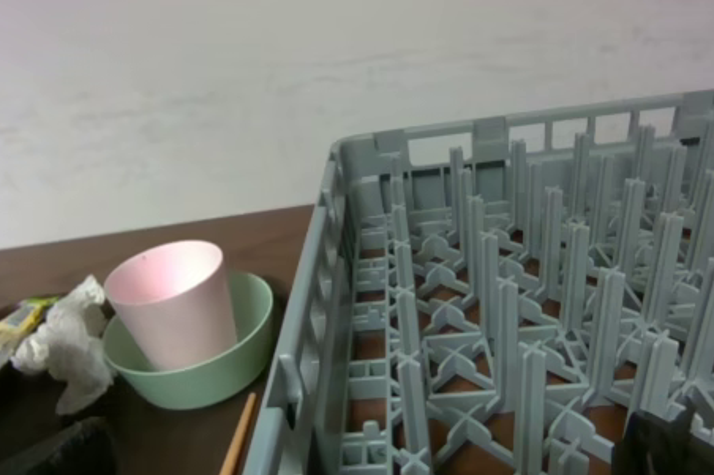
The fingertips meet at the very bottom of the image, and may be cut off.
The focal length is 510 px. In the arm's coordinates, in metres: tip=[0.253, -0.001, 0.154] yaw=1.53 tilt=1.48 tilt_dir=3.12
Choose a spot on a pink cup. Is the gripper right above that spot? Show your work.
Pink cup: at (191, 300)
Where the gripper would land: below the picture
Offset right in the picture ≈ -0.114 m
Offset up in the picture ≈ 0.190 m
Picture right, in the arm's axes = (cos(yaw), sin(yaw)) = (cos(1.53), sin(1.53)) = (0.041, 0.999)
Picture up, in the arm's axes = (-sin(yaw), cos(yaw)) = (-0.999, 0.041)
Move = offset right × picture right + offset up × picture up = -0.114 × (0.041, 0.999) + 0.190 × (-0.999, 0.041) = (-0.194, -0.106) m
Target = tip + move = (0.253, -0.001) + (-0.194, -0.106) = (0.059, -0.107) m
Distance to move = √((-0.194)² + (-0.106)²) = 0.221 m
Lined up (within 0.02 m)? 0.221 ≥ 0.02, so no
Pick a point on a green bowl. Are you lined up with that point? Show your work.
Green bowl: at (198, 385)
Where the gripper would land: below the picture
Offset right in the picture ≈ -0.123 m
Offset up in the picture ≈ 0.175 m
Picture right, in the arm's axes = (cos(yaw), sin(yaw)) = (cos(1.53), sin(1.53)) = (0.041, 0.999)
Picture up, in the arm's axes = (-sin(yaw), cos(yaw)) = (-0.999, 0.041)
Move = offset right × picture right + offset up × picture up = -0.123 × (0.041, 0.999) + 0.175 × (-0.999, 0.041) = (-0.180, -0.116) m
Target = tip + move = (0.253, -0.001) + (-0.180, -0.116) = (0.073, -0.117) m
Distance to move = √((-0.180)² + (-0.116)²) = 0.214 m
Lined up (within 0.02 m)? 0.214 ≥ 0.02, so no
